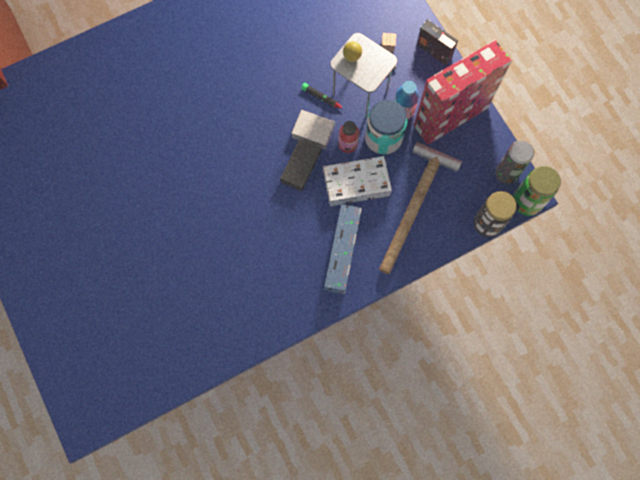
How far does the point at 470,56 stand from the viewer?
4.843 ft

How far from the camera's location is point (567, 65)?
8.062 ft

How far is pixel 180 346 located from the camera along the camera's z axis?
1535mm

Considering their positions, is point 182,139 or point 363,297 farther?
point 182,139

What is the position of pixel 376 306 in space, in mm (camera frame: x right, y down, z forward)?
(175, 206, 2235)

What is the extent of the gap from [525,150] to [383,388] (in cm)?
94.4

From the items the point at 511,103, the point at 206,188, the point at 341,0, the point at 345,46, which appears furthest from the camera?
the point at 511,103

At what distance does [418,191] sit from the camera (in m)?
1.602

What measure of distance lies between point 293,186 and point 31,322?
2.092 feet

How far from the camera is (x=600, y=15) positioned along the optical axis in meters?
2.509

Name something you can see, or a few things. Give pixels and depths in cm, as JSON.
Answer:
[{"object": "jar", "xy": [385, 127], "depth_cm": 154.7}, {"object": "box", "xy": [461, 91], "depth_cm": 145.9}]

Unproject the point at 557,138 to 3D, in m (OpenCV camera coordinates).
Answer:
(0.785, -0.335, 2.385)

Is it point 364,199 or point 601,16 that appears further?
point 601,16

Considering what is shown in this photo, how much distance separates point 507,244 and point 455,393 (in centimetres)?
50.0

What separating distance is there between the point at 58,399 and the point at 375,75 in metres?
0.957

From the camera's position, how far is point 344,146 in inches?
63.89

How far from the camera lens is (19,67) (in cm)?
171.4

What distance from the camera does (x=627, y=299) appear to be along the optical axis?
2239 millimetres
